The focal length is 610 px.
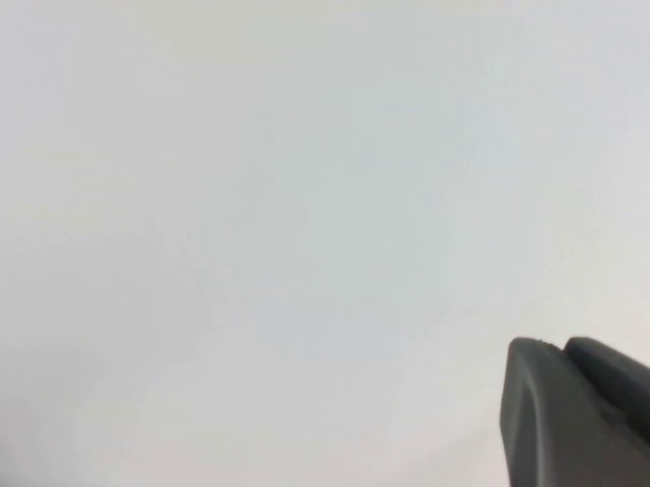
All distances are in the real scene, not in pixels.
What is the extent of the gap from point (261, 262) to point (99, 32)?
0.224 meters

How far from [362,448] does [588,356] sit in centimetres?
53.9

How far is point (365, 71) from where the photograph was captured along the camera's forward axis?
47.7 centimetres

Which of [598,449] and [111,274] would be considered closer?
[598,449]

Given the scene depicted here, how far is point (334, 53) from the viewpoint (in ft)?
1.554

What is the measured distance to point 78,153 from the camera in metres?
0.519

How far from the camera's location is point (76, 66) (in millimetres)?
487

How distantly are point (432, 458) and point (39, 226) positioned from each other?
426 millimetres

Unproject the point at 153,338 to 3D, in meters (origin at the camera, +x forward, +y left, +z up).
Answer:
(0.586, 0.156, -0.083)

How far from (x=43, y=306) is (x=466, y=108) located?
0.421 m

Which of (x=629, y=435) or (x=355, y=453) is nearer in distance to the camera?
(x=629, y=435)

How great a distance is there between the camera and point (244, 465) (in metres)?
0.630

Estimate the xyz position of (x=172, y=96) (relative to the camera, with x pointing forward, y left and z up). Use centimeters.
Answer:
(49.6, 11.7, 12.4)

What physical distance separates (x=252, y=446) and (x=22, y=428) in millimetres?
240

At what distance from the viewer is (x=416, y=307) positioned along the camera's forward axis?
0.542 m

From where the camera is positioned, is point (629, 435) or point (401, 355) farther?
point (401, 355)

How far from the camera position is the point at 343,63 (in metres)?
0.476

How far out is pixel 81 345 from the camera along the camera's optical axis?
59.6 centimetres

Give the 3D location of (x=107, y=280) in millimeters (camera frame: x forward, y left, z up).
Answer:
(568, 194, -27)

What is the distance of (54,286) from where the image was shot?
57.2 cm

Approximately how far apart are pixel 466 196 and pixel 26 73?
36.5cm
